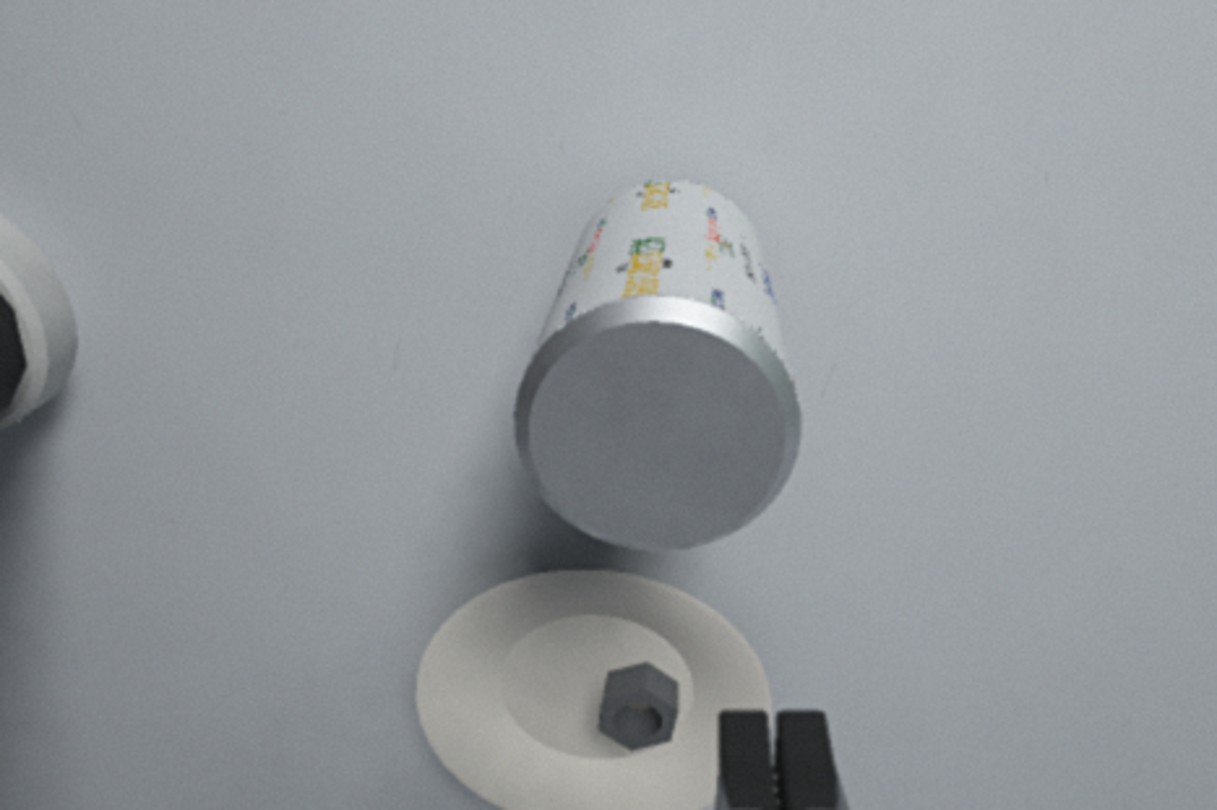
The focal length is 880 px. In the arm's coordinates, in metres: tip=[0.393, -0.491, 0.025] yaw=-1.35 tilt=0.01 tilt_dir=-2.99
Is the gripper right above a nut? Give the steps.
Nut: pixel (639, 720)
Spot straight below the gripper: (739, 424)
Error right in the picture ≈ -0.033 m
Error up in the picture ≈ -0.207 m
Picture right, in the arm's axes = (cos(yaw), sin(yaw)) = (cos(-1.35), sin(-1.35)) = (0.219, -0.976)
Picture up, in the arm's axes = (-sin(yaw), cos(yaw)) = (0.976, 0.219)
Move = error right × picture right + error up × picture up = -0.033 × (0.219, -0.976) + (-0.207) × (0.976, 0.219) = (-0.209, -0.013) m
Target = tip + move = (0.393, -0.491) + (-0.209, -0.013) = (0.184, -0.504) m
Distance to move = √((-0.209)² + (-0.013)²) = 0.209 m
Lined up (within 0.02 m)? 0.209 ≥ 0.02, so no
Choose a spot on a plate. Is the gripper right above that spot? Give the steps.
Plate: pixel (548, 688)
Spot straight below the gripper: (739, 424)
Error right in the picture ≈ -0.074 m
Error up in the picture ≈ -0.194 m
Picture right, in the arm's axes = (cos(yaw), sin(yaw)) = (cos(-1.35), sin(-1.35)) = (0.219, -0.976)
Picture up, in the arm's axes = (-sin(yaw), cos(yaw)) = (0.976, 0.219)
Move = error right × picture right + error up × picture up = -0.074 × (0.219, -0.976) + (-0.194) × (0.976, 0.219) = (-0.206, 0.030) m
Target = tip + move = (0.393, -0.491) + (-0.206, 0.030) = (0.187, -0.461) m
Distance to move = √((-0.206)² + 0.030²) = 0.208 m
Lined up (within 0.02 m)? 0.208 ≥ 0.02, so no
